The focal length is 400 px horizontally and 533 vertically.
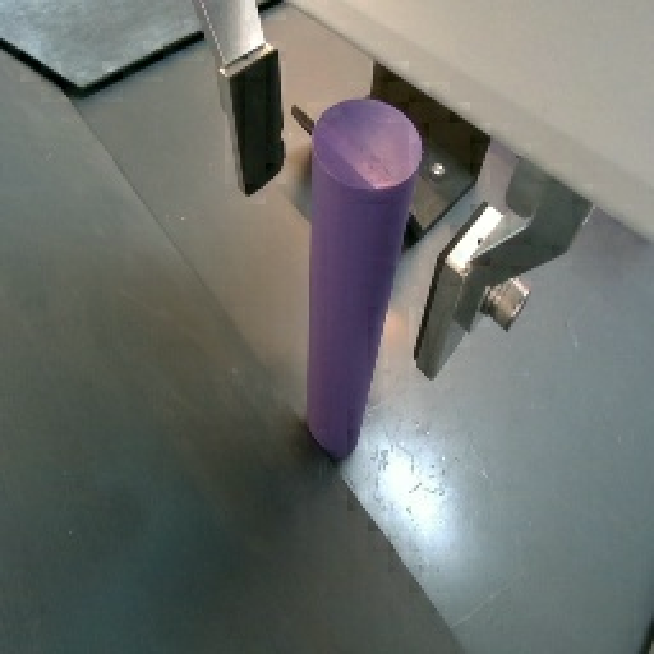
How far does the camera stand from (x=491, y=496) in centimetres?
22.5

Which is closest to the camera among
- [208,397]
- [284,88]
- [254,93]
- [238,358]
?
[254,93]

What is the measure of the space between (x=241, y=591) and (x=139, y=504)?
1.60 inches

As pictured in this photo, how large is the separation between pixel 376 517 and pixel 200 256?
183 millimetres

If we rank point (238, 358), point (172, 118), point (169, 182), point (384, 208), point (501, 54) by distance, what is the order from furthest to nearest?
point (172, 118) > point (169, 182) > point (238, 358) > point (384, 208) > point (501, 54)

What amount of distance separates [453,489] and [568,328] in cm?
13.0

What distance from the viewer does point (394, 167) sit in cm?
11.1

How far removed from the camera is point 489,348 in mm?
268

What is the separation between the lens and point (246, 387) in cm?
21.8

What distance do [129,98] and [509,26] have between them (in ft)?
1.293

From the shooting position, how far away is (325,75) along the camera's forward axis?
15.66 inches

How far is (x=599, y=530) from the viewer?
219 mm

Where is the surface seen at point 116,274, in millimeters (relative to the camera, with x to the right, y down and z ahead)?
(-110, -21, 214)

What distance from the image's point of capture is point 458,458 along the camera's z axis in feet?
0.769

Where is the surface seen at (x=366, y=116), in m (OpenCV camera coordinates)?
(0.014, -0.048, 0.121)

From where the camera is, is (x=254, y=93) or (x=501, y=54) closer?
(x=501, y=54)

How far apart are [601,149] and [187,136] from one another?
34.7 centimetres

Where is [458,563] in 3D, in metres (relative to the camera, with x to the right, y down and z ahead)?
(0.074, 0.094, 0.210)

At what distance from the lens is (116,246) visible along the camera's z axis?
234 millimetres

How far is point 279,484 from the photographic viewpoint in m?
0.181

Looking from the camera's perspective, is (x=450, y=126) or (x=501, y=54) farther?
(x=450, y=126)

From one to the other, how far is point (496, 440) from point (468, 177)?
17.0cm
